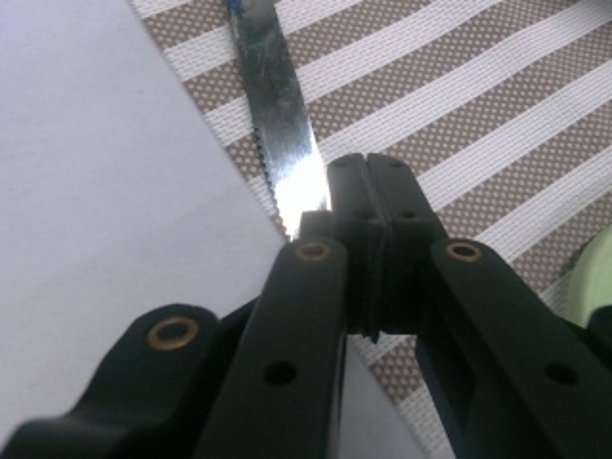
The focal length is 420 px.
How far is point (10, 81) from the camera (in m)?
0.108
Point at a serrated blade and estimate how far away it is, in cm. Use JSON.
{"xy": [284, 125], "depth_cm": 11.3}
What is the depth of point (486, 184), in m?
0.118
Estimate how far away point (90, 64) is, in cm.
11.2
